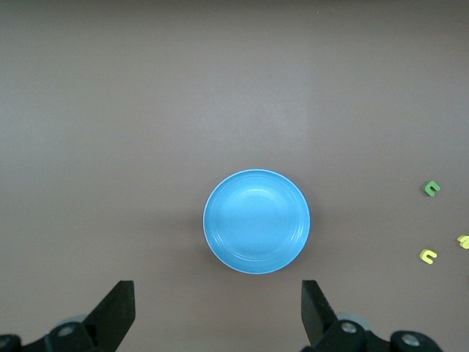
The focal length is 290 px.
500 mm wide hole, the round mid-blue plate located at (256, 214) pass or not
Yes.
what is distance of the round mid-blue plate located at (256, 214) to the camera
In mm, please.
Around 539 mm.
